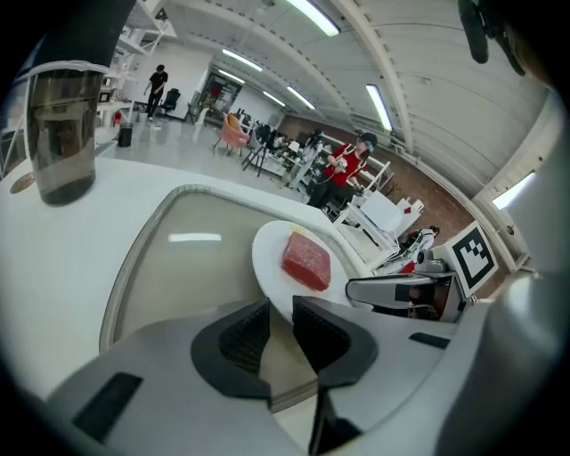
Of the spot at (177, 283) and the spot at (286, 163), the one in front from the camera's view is the spot at (177, 283).
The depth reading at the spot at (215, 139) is eleven feet.
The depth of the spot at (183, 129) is nine feet.
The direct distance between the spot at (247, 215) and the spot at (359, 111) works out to fifteen feet.
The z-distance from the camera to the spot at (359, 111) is nine feet.
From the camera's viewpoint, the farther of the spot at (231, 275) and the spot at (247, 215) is the spot at (247, 215).
